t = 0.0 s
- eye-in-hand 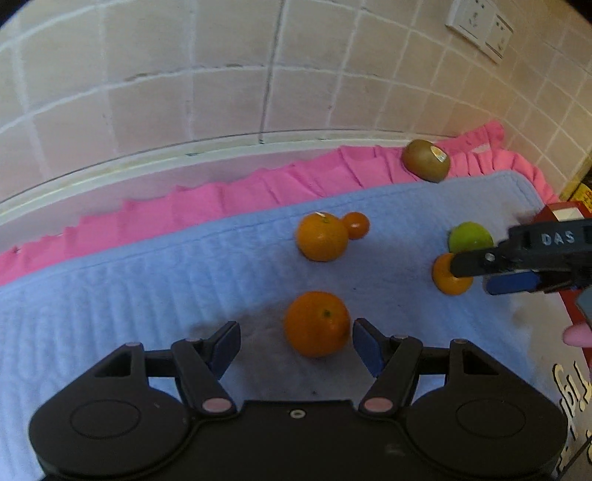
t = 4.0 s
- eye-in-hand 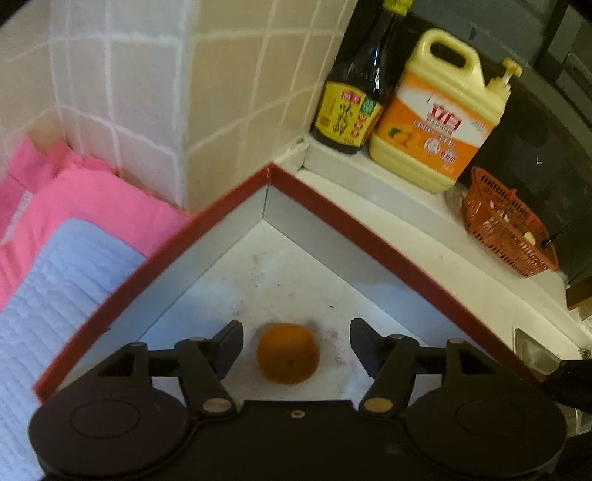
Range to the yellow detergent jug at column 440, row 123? ~0.290 m
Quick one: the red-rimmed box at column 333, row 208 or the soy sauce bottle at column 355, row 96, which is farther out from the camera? the soy sauce bottle
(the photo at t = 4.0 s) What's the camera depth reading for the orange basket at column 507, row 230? ~0.306 m
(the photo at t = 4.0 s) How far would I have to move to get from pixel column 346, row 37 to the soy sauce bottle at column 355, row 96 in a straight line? ~0.088 m
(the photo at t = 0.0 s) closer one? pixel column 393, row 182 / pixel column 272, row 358 pixel column 272, row 358
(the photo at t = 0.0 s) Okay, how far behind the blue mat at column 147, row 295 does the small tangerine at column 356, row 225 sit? ~0.060 m
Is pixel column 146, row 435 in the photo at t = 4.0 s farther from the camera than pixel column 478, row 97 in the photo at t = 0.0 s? no
